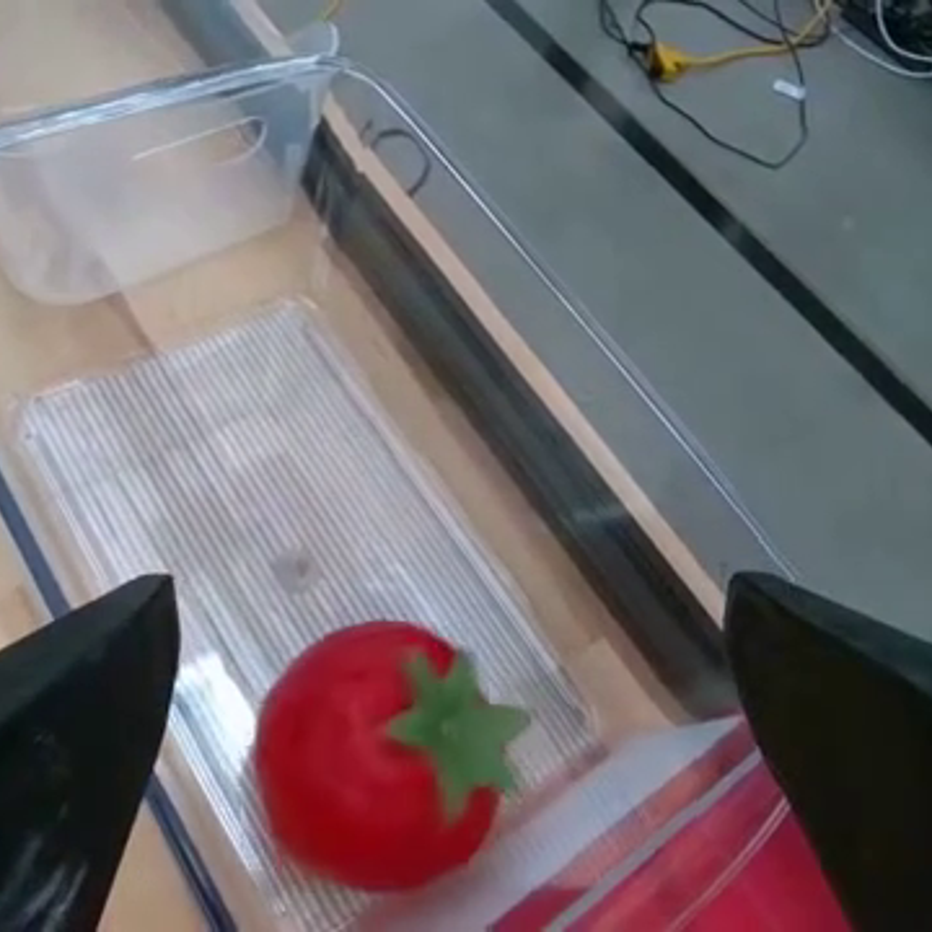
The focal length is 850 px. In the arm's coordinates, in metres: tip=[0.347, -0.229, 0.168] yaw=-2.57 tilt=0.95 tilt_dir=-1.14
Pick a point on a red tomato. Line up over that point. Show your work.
Red tomato: pixel (366, 754)
Spot straight below the gripper: (329, 791)
Offset right in the image ≈ 0.008 m
Offset up in the image ≈ 0.008 m
Image right, in the arm's axes = (cos(yaw), sin(yaw)) = (cos(-2.57), sin(-2.57)) = (-0.841, -0.541)
Image up, in the arm's axes = (-sin(yaw), cos(yaw)) = (0.541, -0.841)
Move = offset right × image right + offset up × image up = 0.008 × (-0.841, -0.541) + 0.008 × (0.541, -0.841) = (-0.002, -0.011) m
Target = tip + move = (0.347, -0.229) + (-0.002, -0.011) = (0.345, -0.240) m
Length of the move = √((-0.002)² + (-0.011)²) = 0.011 m
Lined up before the move (within 0.02 m)? 0.011 < 0.02, so yes
